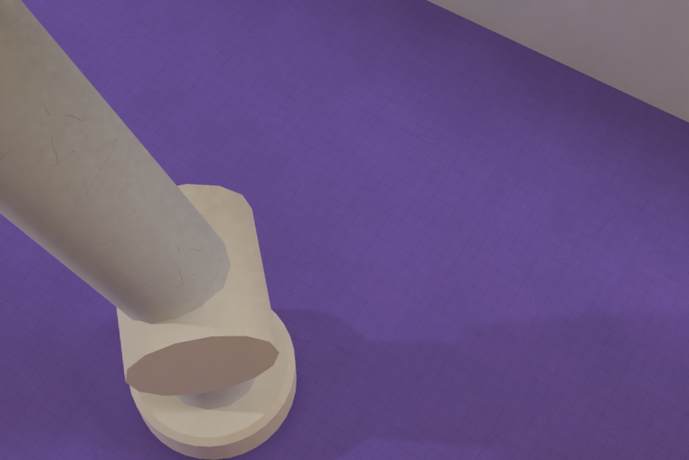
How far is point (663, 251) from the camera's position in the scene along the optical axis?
26.93 inches

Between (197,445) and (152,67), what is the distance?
0.925ft

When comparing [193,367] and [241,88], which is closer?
[193,367]

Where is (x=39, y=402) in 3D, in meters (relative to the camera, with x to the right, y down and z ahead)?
(-0.180, 0.102, 0.634)

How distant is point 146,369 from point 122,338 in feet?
0.07

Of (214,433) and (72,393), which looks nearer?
(214,433)

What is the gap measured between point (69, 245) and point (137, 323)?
9.3 cm

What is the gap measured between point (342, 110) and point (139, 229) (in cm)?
33.7

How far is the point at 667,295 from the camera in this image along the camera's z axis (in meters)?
0.67

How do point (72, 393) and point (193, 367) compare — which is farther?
point (72, 393)

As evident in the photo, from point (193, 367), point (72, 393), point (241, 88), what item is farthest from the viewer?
point (241, 88)

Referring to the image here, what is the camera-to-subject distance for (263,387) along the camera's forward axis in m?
0.60

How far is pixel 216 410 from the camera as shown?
59.7 cm

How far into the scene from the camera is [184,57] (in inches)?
29.44

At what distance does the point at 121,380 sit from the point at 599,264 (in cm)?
30.5

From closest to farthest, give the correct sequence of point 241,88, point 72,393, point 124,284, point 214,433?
point 124,284
point 214,433
point 72,393
point 241,88

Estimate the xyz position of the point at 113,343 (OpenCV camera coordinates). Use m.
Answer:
(-0.140, 0.069, 0.651)

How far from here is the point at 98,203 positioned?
0.38 meters

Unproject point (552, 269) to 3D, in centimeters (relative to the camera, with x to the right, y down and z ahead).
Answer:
(13.1, 2.5, 67.7)

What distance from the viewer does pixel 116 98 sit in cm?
73.1

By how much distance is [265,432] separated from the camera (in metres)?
0.61

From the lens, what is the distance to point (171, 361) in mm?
489

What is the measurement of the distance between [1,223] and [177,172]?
0.381 ft
